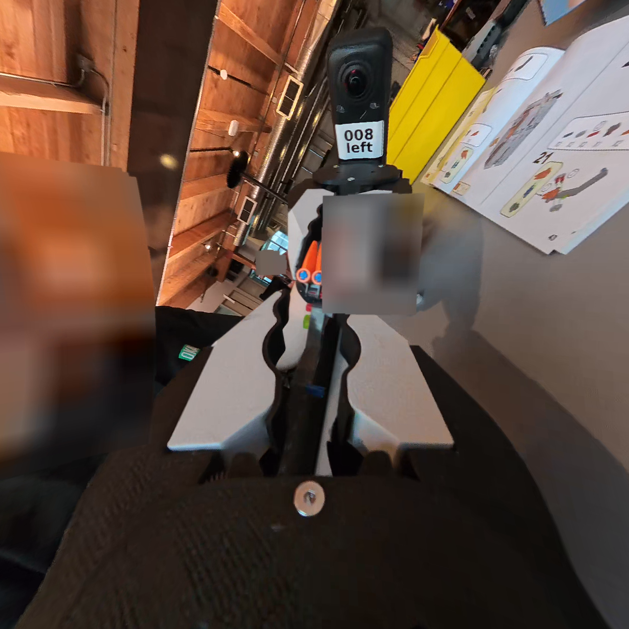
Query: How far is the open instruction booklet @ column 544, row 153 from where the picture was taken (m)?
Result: 0.172
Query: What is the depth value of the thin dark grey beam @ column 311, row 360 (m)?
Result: 0.373
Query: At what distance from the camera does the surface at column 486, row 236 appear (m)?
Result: 0.185
